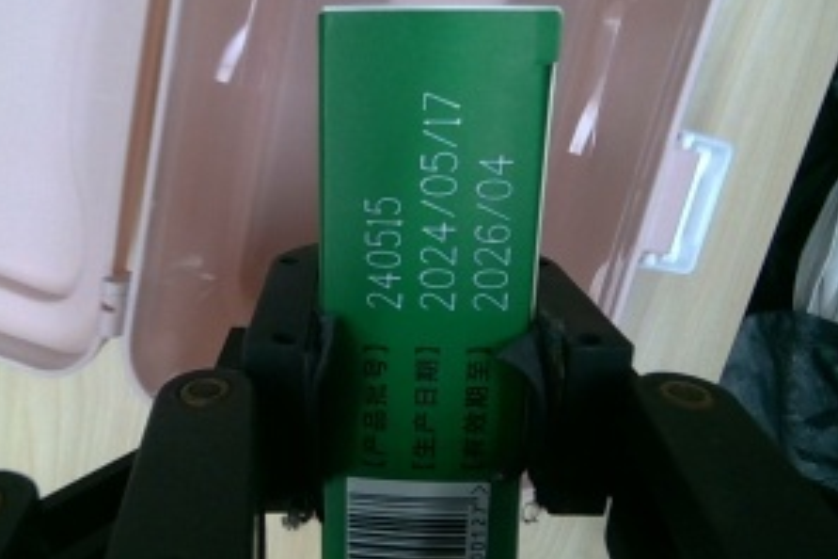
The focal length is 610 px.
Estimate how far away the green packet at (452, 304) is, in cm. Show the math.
Actual size: about 2.8 cm
Opposite edges: (323, 304), (531, 304)
Size in the image = 531 - 323 = 208 px
Depth = focal length * actual size / size in the image = 610 * 2.8 / 208 = 8.2 cm
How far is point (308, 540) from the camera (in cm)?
36.3
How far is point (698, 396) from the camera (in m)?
0.07
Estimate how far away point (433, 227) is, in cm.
8.1
